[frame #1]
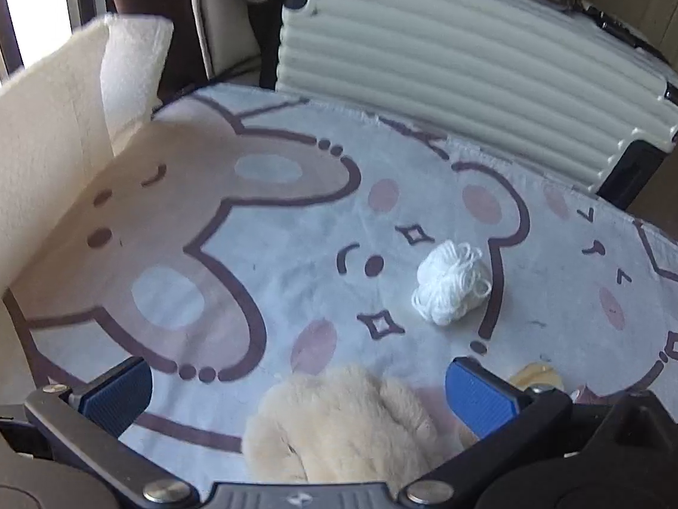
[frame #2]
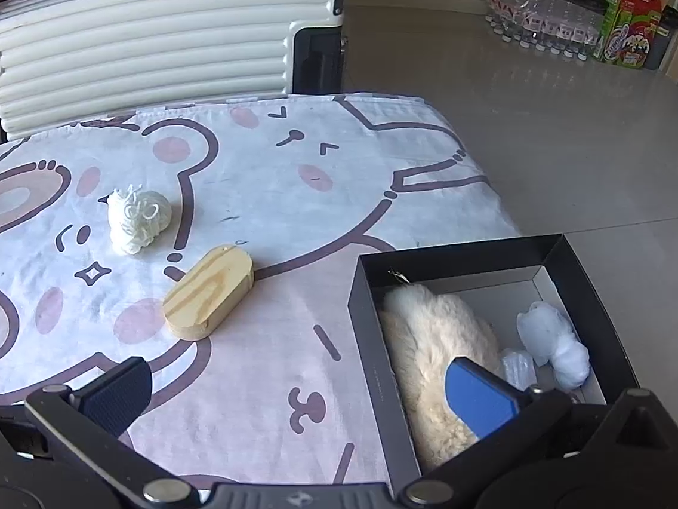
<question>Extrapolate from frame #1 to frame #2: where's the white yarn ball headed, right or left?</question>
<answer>left</answer>
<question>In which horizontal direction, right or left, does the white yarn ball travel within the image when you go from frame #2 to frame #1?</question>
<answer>right</answer>
